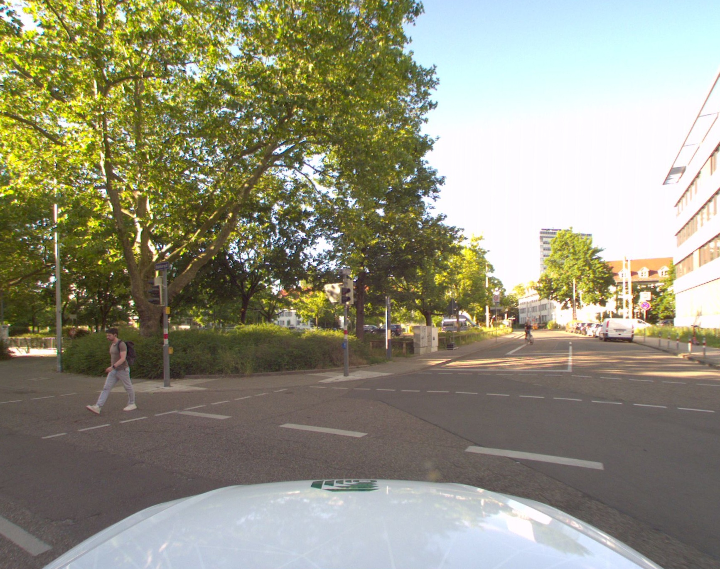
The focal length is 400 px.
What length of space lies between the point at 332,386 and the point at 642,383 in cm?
800

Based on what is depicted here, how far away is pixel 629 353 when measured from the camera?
798 inches

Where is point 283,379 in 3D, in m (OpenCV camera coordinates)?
(-2.39, 2.90, 12.18)

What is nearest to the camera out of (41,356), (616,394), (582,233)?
(616,394)

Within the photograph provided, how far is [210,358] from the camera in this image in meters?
12.9

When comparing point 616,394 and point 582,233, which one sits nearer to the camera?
point 616,394

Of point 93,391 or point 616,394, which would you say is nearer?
point 616,394

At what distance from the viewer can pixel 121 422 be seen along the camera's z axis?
21.6 ft

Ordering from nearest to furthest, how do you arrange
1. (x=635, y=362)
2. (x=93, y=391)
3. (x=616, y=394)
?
(x=616, y=394), (x=93, y=391), (x=635, y=362)

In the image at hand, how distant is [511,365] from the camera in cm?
1565

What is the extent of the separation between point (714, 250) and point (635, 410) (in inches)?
1709

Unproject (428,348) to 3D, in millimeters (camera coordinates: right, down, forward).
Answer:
(3684, 3476, 21959)

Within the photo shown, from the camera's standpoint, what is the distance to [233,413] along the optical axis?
7305mm

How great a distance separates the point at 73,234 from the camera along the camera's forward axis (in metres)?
11.7

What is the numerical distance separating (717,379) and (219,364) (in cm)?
1464

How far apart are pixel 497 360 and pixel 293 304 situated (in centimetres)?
2578

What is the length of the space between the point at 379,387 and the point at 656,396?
235 inches

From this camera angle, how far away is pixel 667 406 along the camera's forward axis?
763 centimetres

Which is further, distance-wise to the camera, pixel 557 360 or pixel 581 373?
pixel 557 360

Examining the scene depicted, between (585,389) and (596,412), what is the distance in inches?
104

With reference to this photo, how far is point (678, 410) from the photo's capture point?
23.8 feet

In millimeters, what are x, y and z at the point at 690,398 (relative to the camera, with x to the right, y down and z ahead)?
(6746, 2327, 8449)

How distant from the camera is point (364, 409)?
24.8 ft
